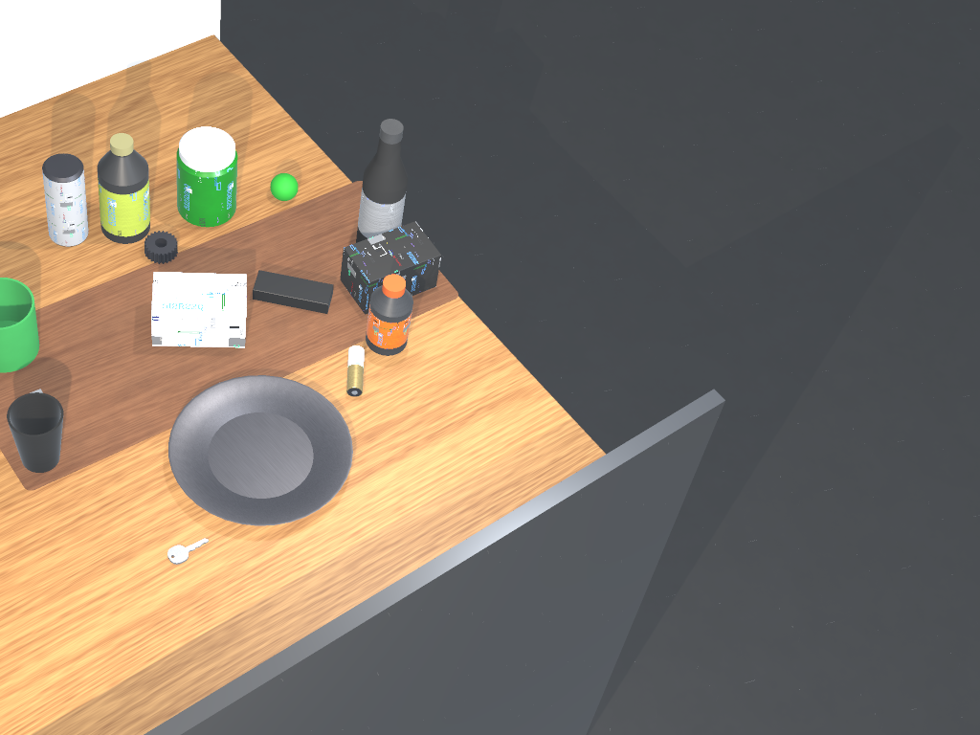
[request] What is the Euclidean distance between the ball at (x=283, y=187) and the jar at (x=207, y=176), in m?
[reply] 0.14
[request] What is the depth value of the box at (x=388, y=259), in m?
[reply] 2.26
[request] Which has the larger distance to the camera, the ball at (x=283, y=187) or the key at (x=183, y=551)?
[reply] ball
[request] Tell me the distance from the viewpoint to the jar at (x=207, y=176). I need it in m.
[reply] 2.26
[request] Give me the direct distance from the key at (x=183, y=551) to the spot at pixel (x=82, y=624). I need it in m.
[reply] 0.15
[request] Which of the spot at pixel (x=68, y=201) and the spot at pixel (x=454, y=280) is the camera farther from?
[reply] spot at pixel (x=454, y=280)
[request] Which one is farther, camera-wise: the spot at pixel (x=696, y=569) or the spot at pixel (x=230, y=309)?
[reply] spot at pixel (x=696, y=569)
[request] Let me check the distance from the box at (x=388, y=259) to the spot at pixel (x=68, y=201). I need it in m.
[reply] 0.43
